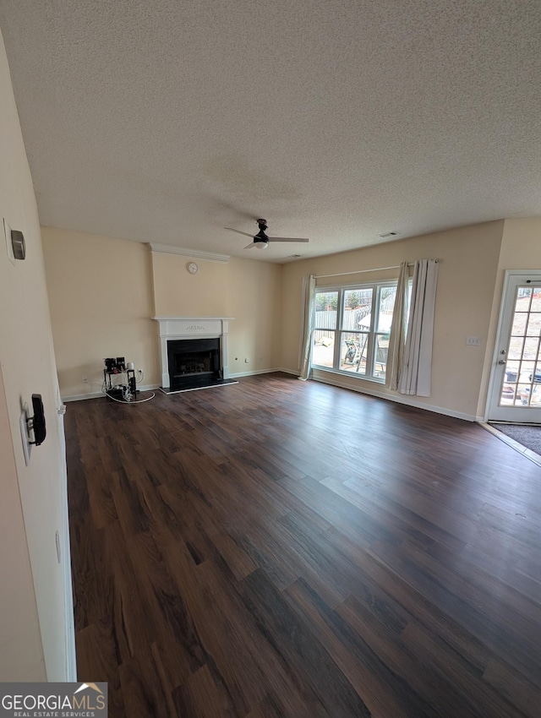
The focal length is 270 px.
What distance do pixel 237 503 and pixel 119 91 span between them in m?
2.77

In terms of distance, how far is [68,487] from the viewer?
2.22 metres

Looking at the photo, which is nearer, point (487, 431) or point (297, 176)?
point (297, 176)

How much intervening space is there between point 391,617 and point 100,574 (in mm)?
1552

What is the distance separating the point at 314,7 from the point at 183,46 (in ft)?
2.04

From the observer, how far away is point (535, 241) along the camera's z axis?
3.31 metres

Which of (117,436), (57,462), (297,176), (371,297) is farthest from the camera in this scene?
(371,297)

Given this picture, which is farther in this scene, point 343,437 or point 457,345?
point 457,345

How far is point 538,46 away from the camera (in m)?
1.23

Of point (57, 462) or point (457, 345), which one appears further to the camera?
point (457, 345)

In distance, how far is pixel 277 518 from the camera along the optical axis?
192 centimetres

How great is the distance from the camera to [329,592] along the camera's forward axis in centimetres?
142

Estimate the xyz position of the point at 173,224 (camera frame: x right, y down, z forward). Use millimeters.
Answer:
(-1329, -1852, 3680)

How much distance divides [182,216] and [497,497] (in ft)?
14.2

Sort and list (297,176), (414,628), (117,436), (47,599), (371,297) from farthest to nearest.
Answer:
(371,297), (117,436), (297,176), (414,628), (47,599)

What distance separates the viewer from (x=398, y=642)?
1210 millimetres

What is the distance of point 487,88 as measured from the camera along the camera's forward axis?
56.9 inches

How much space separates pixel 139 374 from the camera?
16.3ft

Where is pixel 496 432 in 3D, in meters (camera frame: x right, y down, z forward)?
(2.86, 0.93, 3.39)

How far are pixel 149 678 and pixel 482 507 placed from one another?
2.34 metres

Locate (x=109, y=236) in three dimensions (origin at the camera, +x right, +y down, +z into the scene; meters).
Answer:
(-2.63, -2.00, 4.38)

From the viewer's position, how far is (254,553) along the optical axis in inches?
64.5

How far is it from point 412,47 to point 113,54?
1.44 meters
